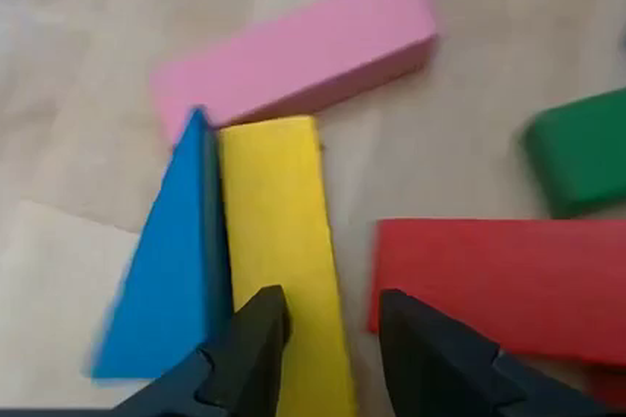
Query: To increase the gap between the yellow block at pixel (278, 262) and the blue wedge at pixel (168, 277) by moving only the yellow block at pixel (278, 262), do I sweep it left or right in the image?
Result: right
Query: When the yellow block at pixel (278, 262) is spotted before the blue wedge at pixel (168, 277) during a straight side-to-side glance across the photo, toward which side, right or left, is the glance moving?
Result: left
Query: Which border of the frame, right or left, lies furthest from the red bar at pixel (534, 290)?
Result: left
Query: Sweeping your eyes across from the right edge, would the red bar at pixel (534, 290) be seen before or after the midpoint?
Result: before
